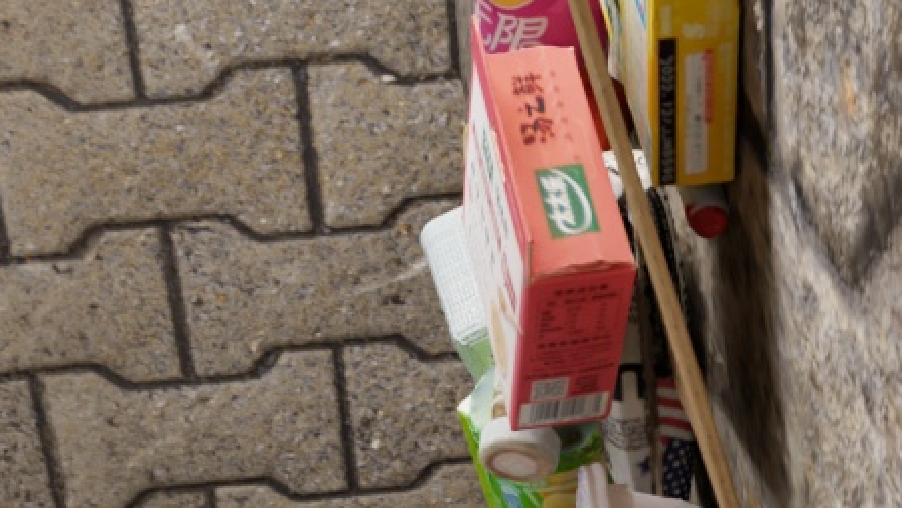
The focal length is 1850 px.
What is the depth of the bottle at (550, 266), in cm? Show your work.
Edges: (516, 51), (584, 423)
Real span ≈ 17.2 cm
Apparent span = sqrt((584 - 516)^2 + (423 - 51)^2) = 378 px
Depth = focal length * real span / apparent span = 1850 * 17.2 / 378 = 84.2 cm
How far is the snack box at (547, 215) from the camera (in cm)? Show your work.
Edges: (508, 52), (589, 422)
Real span ≈ 14.7 cm
Apparent span = sqrt((589 - 508)^2 + (422 - 52)^2) = 379 px
Depth = focal length * real span / apparent span = 1850 * 14.7 / 379 = 71.8 cm
